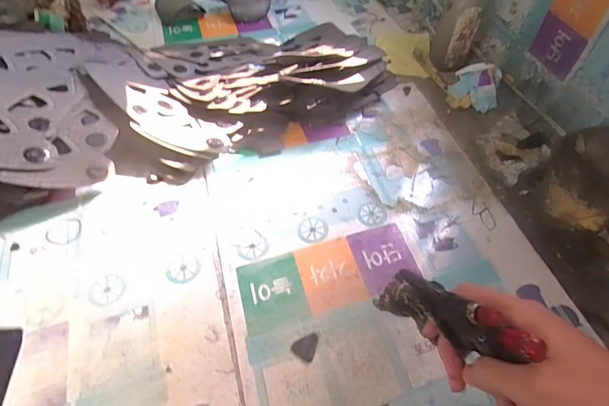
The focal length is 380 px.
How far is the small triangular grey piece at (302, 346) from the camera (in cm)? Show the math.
Edge pixels: (309, 333), (309, 363)
Actual size ≈ 3.2 cm
Size in pixels = 363 − 333 = 30 px
Depth = focal length × actual size / size in pixels = 380 × 3.2 / 30 = 40.5 cm
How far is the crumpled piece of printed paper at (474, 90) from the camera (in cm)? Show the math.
Edge pixels: (447, 86), (498, 86)
Actual size ≈ 8.5 cm
Size in pixels = 498 − 447 = 51 px
Depth = focal length × actual size / size in pixels = 380 × 8.5 / 51 = 63.3 cm
